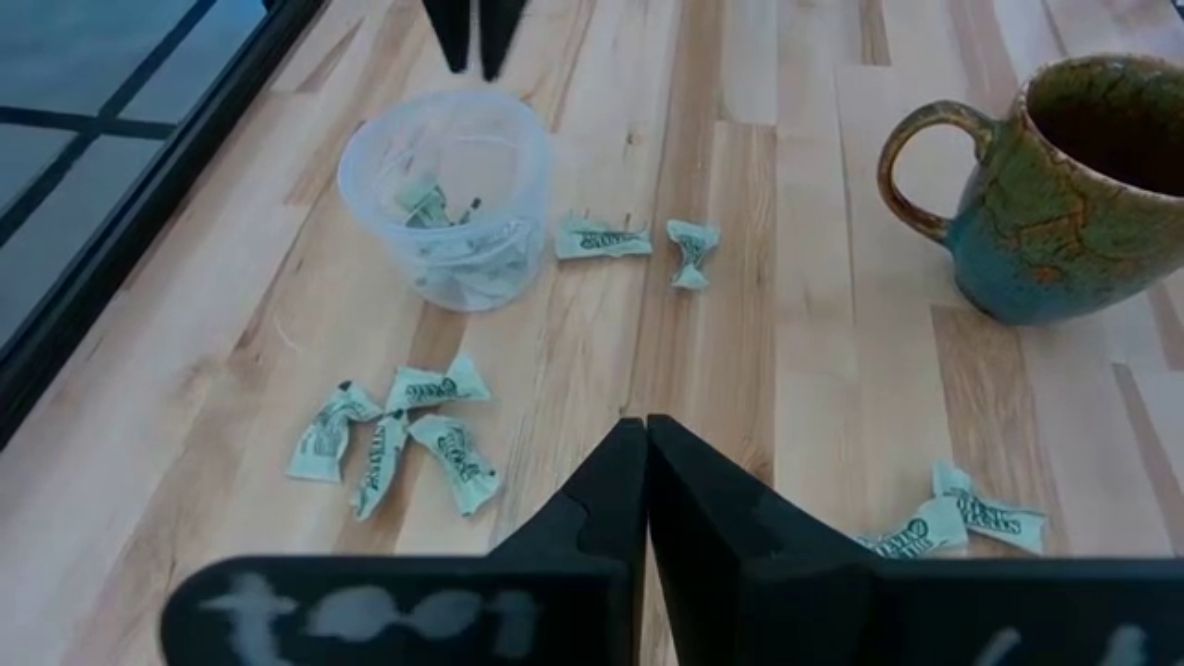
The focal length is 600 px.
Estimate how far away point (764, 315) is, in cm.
34.1
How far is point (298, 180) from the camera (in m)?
0.412
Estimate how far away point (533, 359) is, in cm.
33.0
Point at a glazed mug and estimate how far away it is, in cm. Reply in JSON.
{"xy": [1062, 237], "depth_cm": 26.2}
